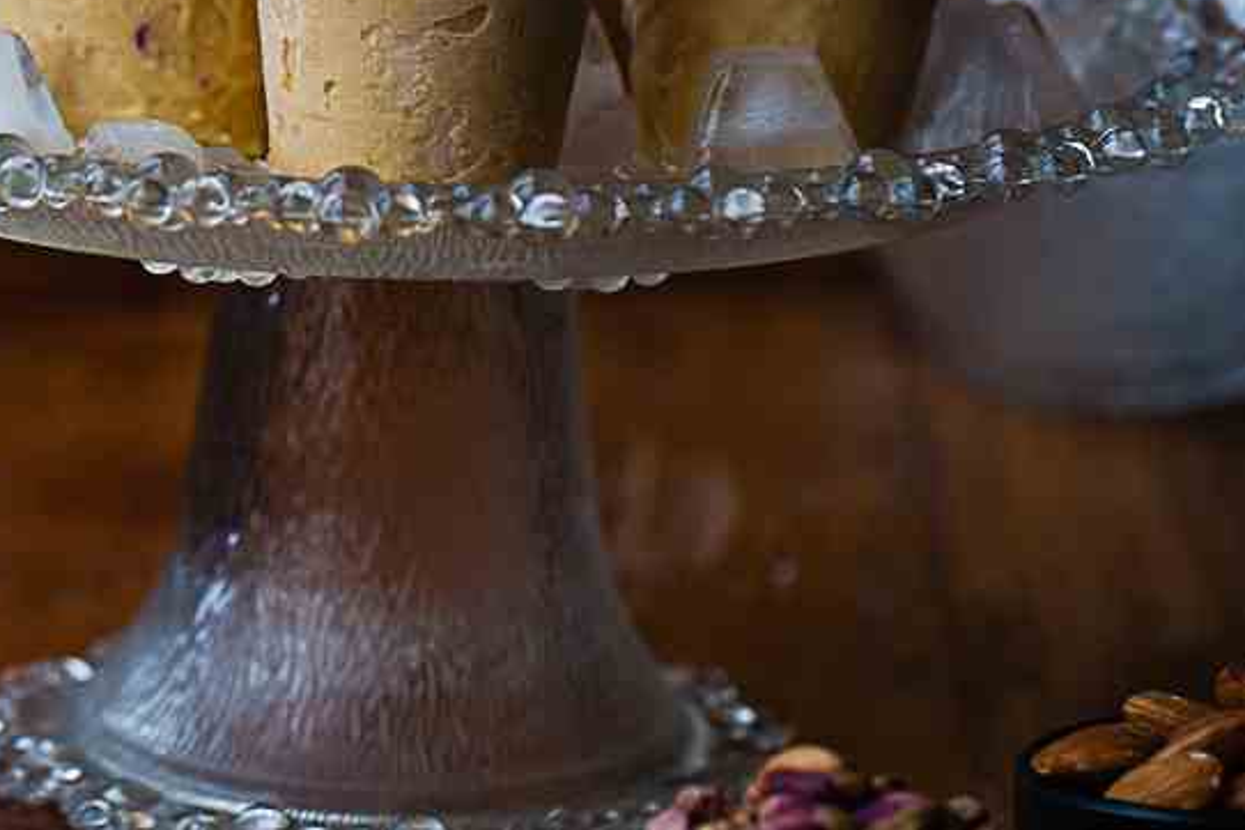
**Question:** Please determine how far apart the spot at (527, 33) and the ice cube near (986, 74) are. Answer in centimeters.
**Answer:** roughly 11.5 cm

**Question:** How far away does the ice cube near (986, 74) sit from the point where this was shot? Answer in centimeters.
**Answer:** roughly 87.0 cm

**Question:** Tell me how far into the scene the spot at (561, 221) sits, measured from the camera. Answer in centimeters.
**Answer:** roughly 75.3 cm

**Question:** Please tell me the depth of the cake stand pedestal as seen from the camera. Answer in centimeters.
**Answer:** roughly 87.2 cm

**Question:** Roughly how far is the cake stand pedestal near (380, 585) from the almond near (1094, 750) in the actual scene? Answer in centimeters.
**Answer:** roughly 15.5 cm

